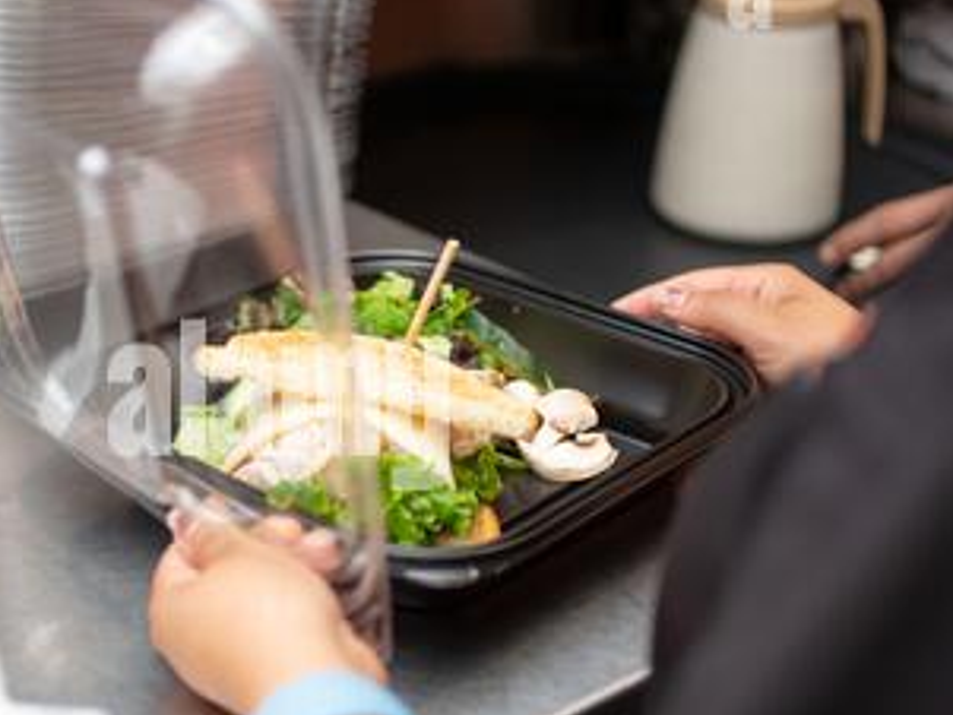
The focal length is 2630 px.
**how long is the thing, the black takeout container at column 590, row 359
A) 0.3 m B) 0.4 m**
A

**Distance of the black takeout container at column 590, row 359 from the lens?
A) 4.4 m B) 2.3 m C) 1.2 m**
C

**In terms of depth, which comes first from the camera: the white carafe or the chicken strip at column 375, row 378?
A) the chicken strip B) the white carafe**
A

